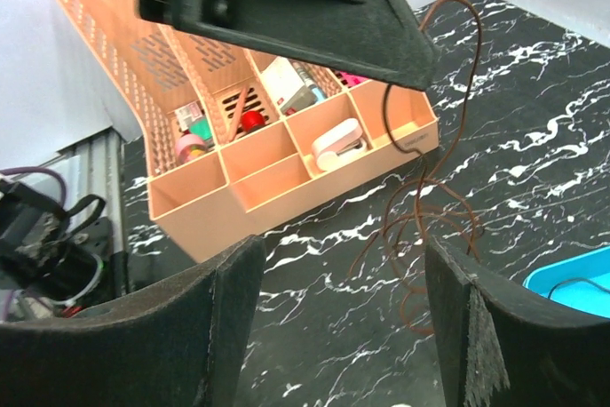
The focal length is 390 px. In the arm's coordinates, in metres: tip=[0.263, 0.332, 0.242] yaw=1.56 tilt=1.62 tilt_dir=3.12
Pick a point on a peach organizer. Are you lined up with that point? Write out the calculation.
Peach organizer: at (226, 195)
Where the gripper would land if it went straight down: (407, 401)
Offset right in the picture ~ -0.158 m
Offset up in the picture ~ 0.181 m
Picture right, in the arm's axes = (cos(yaw), sin(yaw)) = (cos(1.56), sin(1.56)) = (0.011, 1.000)
Picture up, in the arm's axes = (-sin(yaw), cos(yaw)) = (-1.000, 0.011)
Move = offset right * picture right + offset up * picture up = -0.158 * (0.011, 1.000) + 0.181 * (-1.000, 0.011) = (-0.183, -0.156) m
Target = tip + move = (0.263, 0.332) + (-0.183, -0.156) = (0.080, 0.176) m
Length of the move = sqrt((-0.183)**2 + (-0.156)**2) = 0.240 m
Lined up (within 0.02 m)? 0.240 >= 0.02, so no
